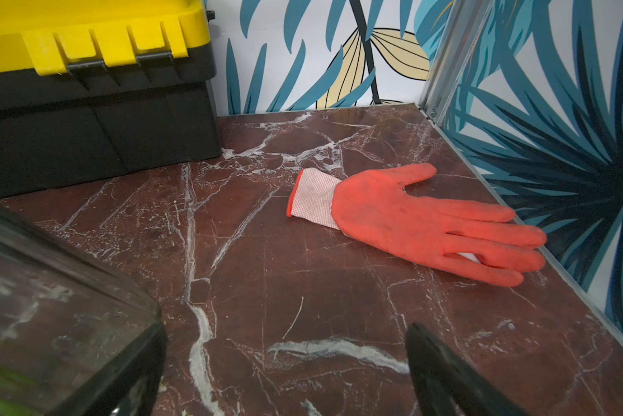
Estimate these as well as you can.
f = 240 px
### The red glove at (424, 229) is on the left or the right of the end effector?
right

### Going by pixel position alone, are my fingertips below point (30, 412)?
no

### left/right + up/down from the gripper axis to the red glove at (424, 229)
13.2 centimeters to the right, 4.1 centimeters down

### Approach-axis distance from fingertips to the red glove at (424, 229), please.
13.2 centimeters

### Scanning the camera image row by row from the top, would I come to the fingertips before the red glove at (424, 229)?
no

